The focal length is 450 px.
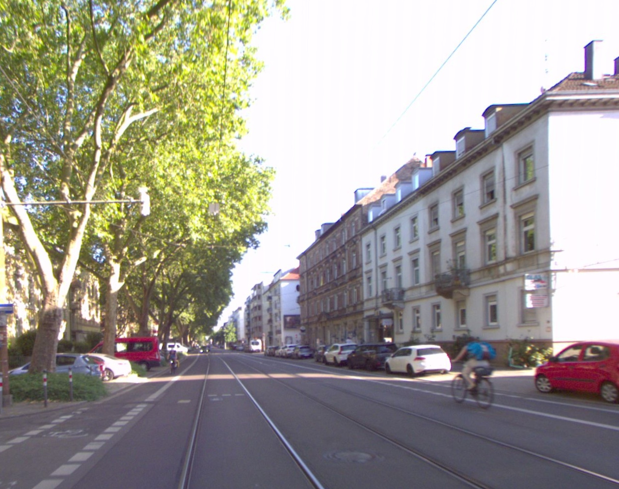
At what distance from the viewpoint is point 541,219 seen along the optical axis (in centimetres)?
2458

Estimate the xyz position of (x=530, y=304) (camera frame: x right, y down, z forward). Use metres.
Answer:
(9.79, 3.01, 23.14)

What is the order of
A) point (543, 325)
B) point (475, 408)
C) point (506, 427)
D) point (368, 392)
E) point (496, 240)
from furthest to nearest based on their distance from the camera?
point (496, 240)
point (543, 325)
point (368, 392)
point (475, 408)
point (506, 427)

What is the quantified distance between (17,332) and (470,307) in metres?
34.4

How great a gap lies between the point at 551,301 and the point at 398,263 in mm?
16679

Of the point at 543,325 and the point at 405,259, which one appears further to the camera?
the point at 405,259

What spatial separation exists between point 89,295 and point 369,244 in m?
38.9

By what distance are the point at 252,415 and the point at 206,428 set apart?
72.8 inches

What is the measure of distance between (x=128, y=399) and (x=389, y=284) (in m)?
30.7

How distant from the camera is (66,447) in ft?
21.1

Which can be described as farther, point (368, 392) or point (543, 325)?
point (543, 325)

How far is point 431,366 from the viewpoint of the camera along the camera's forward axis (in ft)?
69.3

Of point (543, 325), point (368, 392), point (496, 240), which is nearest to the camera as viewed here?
point (368, 392)

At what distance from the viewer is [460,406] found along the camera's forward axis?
11751 millimetres

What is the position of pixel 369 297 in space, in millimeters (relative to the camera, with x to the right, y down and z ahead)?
(5432, 5344, 45202)

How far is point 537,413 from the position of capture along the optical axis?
11079 mm

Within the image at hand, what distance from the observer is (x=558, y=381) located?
1382cm

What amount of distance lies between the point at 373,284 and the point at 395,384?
2621cm

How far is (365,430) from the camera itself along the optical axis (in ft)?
26.9

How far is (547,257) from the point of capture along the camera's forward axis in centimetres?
2390

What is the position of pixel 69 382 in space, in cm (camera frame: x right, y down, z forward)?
(-684, 382, 1129)

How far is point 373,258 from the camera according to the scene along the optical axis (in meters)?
44.5

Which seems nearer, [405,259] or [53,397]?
[53,397]
